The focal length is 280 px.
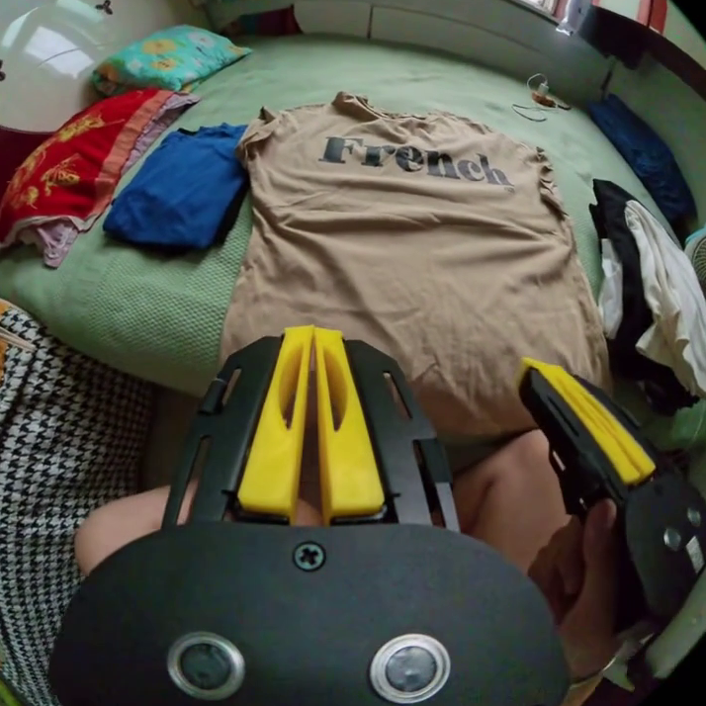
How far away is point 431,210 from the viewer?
513 millimetres

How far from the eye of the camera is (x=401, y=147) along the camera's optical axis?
1.820 feet

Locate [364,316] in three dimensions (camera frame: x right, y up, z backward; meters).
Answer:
(0.019, 0.058, -0.445)

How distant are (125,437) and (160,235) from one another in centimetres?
69.8

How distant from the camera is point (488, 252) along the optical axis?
498 mm

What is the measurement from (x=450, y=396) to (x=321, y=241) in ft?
1.13

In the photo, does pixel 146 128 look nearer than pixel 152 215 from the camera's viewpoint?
No

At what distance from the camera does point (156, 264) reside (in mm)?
456

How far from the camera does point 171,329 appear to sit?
42.2 cm

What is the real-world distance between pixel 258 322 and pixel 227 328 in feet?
0.18

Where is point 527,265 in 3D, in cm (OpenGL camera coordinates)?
(36.1, 17.2, -49.5)

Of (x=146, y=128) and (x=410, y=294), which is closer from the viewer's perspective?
(x=410, y=294)

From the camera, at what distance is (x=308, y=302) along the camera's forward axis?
1.484 feet

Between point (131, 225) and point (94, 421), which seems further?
point (94, 421)

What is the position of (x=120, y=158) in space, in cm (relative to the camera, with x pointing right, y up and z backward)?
(-66.3, 57.8, -49.5)

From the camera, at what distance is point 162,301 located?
428 millimetres

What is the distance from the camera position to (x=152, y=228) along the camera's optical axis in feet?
1.46

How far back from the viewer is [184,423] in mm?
898

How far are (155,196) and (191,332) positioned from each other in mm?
343

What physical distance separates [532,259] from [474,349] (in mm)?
265

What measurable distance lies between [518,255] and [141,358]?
30.77 inches
